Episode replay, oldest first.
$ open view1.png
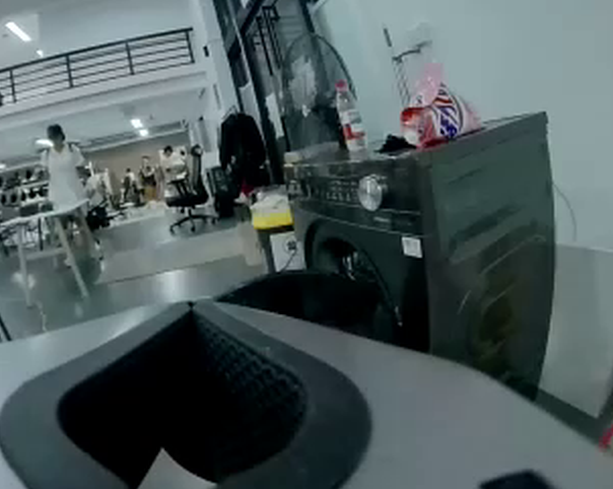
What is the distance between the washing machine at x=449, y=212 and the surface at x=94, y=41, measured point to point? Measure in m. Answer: 6.44 meters.
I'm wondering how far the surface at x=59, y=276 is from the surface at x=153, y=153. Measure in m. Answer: 3.59 meters.
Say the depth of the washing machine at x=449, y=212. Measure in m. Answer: 0.55 meters.
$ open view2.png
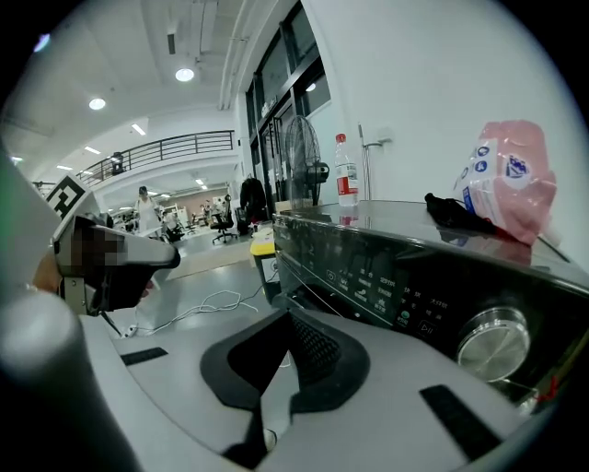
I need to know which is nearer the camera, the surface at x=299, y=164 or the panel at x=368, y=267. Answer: The panel at x=368, y=267.
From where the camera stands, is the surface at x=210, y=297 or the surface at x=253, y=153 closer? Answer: The surface at x=210, y=297.
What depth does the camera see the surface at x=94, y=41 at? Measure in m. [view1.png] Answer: 3.90 meters.
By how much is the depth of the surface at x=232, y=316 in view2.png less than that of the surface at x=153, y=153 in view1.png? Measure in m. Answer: 4.24 meters.
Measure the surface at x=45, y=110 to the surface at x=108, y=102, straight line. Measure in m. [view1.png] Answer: 1.24 meters.
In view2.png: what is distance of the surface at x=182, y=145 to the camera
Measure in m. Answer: 3.48 meters.
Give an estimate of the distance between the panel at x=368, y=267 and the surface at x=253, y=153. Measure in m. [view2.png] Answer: 4.61 meters.
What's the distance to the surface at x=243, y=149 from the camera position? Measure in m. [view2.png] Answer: 3.61 meters.
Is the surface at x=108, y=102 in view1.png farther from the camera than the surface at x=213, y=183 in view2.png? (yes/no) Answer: No.
